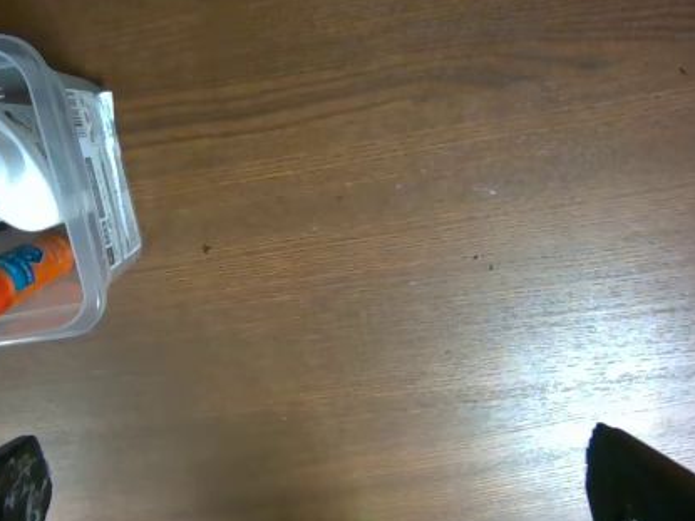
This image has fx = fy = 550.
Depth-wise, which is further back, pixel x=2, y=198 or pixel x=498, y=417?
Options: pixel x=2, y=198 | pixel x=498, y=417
pixel x=498, y=417
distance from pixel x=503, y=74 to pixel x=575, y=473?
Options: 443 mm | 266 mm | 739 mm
266 mm
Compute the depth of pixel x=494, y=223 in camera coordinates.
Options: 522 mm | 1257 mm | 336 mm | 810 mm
336 mm
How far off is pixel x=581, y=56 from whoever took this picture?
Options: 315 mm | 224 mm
315 mm
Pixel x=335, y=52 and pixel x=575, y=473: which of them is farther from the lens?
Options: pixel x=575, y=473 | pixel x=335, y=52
pixel x=575, y=473
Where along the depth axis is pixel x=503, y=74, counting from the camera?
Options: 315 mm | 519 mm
315 mm
